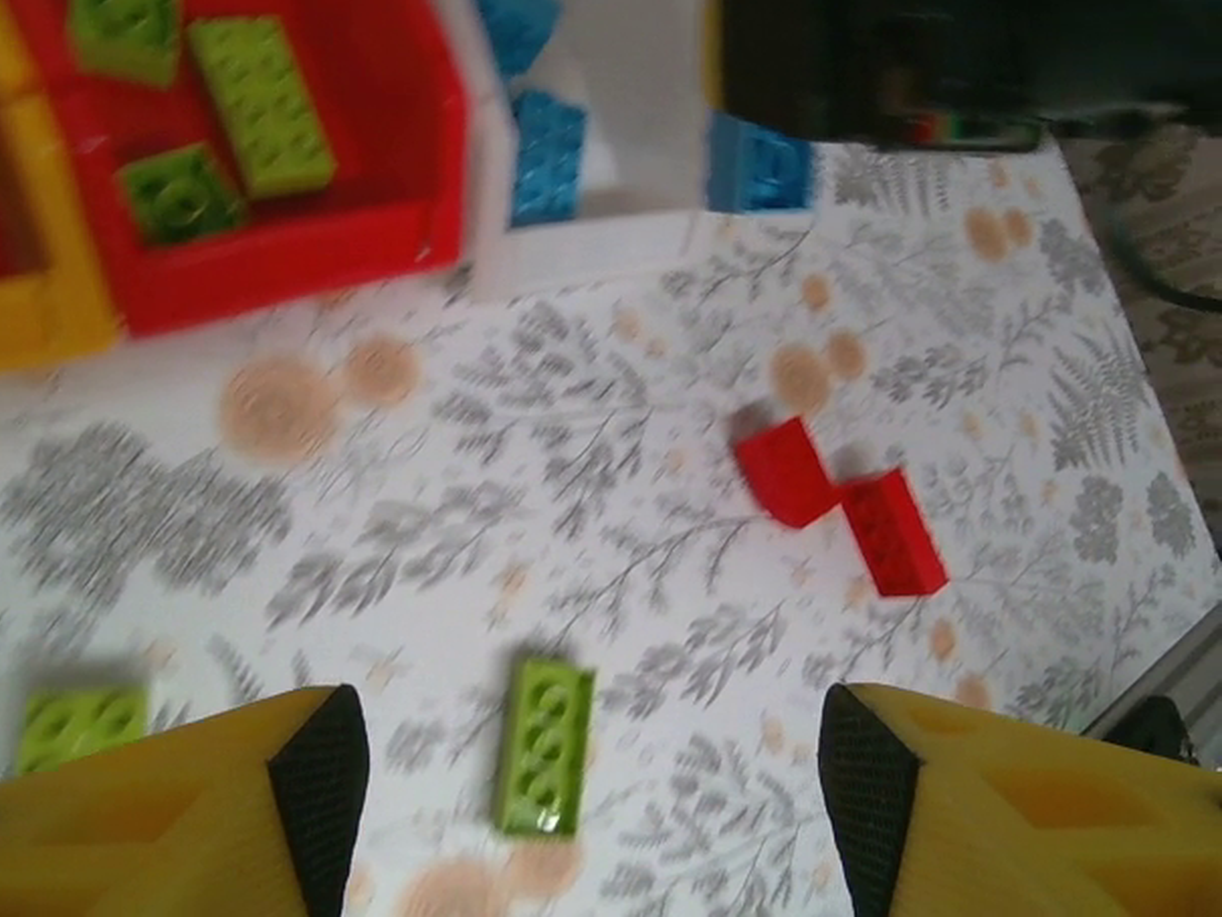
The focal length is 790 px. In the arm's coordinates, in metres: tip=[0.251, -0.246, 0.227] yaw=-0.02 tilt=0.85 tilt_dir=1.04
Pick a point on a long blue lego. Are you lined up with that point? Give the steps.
Long blue lego: at (520, 13)
Spot straight below the gripper: (300, 675)
Offset right in the picture ≈ 0.062 m
Offset up in the picture ≈ 0.272 m
Picture right, in the arm's axes = (cos(yaw), sin(yaw)) = (cos(-0.02), sin(-0.02)) = (1.000, -0.020)
Picture up, in the arm's axes = (-sin(yaw), cos(yaw)) = (0.020, 1.000)
Move = offset right × picture right + offset up × picture up = 0.062 × (1.000, -0.020) + 0.272 × (0.020, 1.000) = (0.067, 0.271) m
New position = tip + move = (0.251, -0.246) + (0.067, 0.271) = (0.318, 0.025) m
Length of the move = √(0.067² + 0.271²) = 0.279 m
Lined up (within 0.02 m)? 0.279 ≥ 0.02, so no
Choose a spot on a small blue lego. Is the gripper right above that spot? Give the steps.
Small blue lego: at (762, 168)
Spot straight below the gripper: (300, 675)
Offset right in the picture ≈ 0.100 m
Offset up in the picture ≈ 0.148 m
Picture right, in the arm's axes = (cos(yaw), sin(yaw)) = (cos(-0.02), sin(-0.02)) = (1.000, -0.020)
Picture up, in the arm's axes = (-sin(yaw), cos(yaw)) = (0.020, 1.000)
Move = offset right × picture right + offset up × picture up = 0.100 × (1.000, -0.020) + 0.148 × (0.020, 1.000) = (0.103, 0.146) m
New position = tip + move = (0.251, -0.246) + (0.103, 0.146) = (0.354, -0.100) m
Length of the move = √(0.103² + 0.146²) = 0.179 m
Lined up (within 0.02 m)? 0.179 ≥ 0.02, so no
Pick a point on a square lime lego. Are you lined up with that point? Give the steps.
Square lime lego: at (182, 200)
Spot straight below the gripper: (300, 675)
Offset right in the picture ≈ -0.055 m
Offset up in the picture ≈ 0.156 m
Picture right, in the arm's axes = (cos(yaw), sin(yaw)) = (cos(-0.02), sin(-0.02)) = (1.000, -0.020)
Picture up, in the arm's axes = (-sin(yaw), cos(yaw)) = (0.020, 1.000)
Move = offset right × picture right + offset up × picture up = -0.055 × (1.000, -0.020) + 0.156 × (0.020, 1.000) = (-0.052, 0.157) m
New position = tip + move = (0.251, -0.246) + (-0.052, 0.157) = (0.199, -0.089) m
Length of the move = √((-0.052)² + 0.157²) = 0.165 m
Lined up (within 0.02 m)? 0.165 ≥ 0.02, so no
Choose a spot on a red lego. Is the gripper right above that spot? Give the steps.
Red lego: at (887, 524)
Spot straight below the gripper: (300, 675)
Offset right in the picture ≈ 0.271 m
Offset up in the picture ≈ 0.066 m
Picture right, in the arm's axes = (cos(yaw), sin(yaw)) = (cos(-0.02), sin(-0.02)) = (1.000, -0.020)
Picture up, in the arm's axes = (-sin(yaw), cos(yaw)) = (0.020, 1.000)
Move = offset right × picture right + offset up × picture up = 0.271 × (1.000, -0.020) + 0.066 × (0.020, 1.000) = (0.272, 0.061) m
New position = tip + move = (0.251, -0.246) + (0.272, 0.061) = (0.523, -0.185) m
Length of the move = √(0.272² + 0.061²) = 0.279 m
Lined up (within 0.02 m)? 0.279 ≥ 0.02, so no
